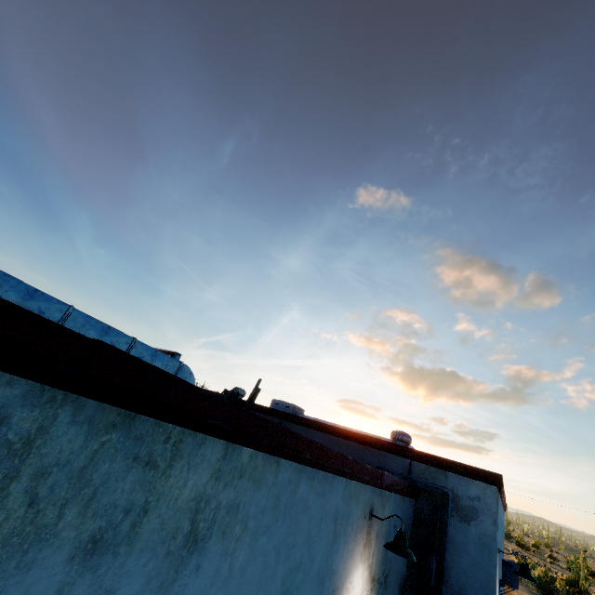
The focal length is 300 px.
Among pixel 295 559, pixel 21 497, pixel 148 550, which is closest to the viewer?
pixel 21 497

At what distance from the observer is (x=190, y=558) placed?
2.09 m

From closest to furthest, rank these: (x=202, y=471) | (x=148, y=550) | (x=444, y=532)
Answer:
(x=148, y=550) → (x=202, y=471) → (x=444, y=532)

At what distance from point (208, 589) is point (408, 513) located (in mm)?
5970

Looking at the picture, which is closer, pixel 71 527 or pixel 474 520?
pixel 71 527

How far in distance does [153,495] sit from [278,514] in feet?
4.94

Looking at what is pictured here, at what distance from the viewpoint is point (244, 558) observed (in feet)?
8.23

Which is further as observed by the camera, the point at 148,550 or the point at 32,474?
the point at 148,550

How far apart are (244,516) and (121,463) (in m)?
1.33

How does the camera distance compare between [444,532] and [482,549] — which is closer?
[482,549]

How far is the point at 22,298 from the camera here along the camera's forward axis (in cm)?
367

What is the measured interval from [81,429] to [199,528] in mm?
1216

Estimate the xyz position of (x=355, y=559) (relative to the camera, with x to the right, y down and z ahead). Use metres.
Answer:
(0.85, 3.81, 4.33)

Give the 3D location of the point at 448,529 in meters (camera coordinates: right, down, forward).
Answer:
(3.24, 4.98, 6.38)

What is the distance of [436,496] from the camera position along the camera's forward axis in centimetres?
687

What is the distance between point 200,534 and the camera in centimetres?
215

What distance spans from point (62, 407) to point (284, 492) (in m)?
2.28

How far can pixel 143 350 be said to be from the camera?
4.88m

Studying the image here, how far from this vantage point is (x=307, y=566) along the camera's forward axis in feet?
10.8

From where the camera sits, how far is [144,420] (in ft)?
5.98

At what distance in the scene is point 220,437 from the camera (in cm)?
223

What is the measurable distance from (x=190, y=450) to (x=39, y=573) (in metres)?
0.85

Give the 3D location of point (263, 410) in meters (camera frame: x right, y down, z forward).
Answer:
(-1.18, 3.94, 10.38)
